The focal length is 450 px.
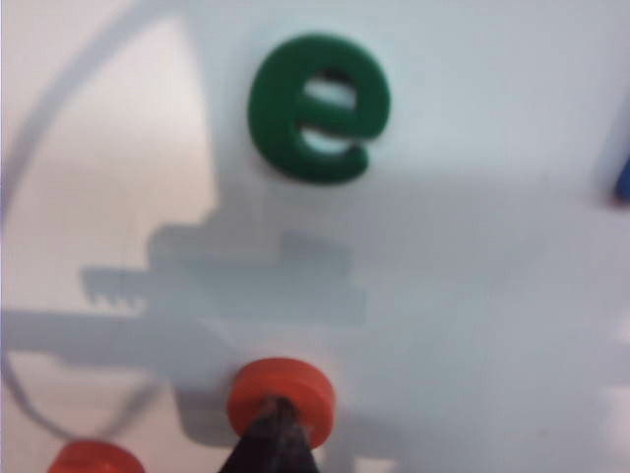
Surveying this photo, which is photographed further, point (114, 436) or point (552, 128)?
point (114, 436)

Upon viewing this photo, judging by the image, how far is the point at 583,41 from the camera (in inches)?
2.95

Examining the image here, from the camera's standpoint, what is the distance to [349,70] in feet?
0.249

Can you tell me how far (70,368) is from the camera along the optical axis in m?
0.107

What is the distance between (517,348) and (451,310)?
1.8 cm

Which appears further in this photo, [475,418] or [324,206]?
[475,418]

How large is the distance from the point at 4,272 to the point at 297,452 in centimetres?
7.2

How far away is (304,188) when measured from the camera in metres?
0.086

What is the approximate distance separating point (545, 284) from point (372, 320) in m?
0.037

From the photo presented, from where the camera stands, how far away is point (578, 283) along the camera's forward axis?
0.093 m

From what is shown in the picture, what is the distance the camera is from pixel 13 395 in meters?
0.111

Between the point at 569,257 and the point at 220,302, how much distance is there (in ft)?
0.239

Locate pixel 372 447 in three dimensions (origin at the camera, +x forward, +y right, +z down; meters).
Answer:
(0.114, 0.013, 0.054)

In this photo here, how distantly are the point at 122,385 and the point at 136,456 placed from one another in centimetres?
2.2

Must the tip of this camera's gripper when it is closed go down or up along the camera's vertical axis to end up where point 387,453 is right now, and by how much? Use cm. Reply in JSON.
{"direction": "down", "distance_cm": 1.9}

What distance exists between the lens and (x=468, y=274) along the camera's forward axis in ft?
0.305

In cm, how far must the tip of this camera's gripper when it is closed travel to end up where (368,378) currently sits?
2.2

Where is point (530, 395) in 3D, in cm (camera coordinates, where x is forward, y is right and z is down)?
(10.6, 4.9, 3.8)

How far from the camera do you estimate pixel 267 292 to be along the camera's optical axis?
96 mm

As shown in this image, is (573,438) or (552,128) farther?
(573,438)

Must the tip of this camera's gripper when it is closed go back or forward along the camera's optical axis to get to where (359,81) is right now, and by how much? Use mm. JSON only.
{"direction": "back", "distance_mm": 19}

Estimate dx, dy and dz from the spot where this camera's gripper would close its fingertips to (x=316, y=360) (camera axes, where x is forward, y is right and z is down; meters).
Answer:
(0.000, 0.008, -0.010)

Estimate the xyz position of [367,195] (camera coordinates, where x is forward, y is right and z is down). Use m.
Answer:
(0.086, 0.009, -0.008)

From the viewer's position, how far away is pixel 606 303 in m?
0.095

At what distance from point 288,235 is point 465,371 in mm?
52
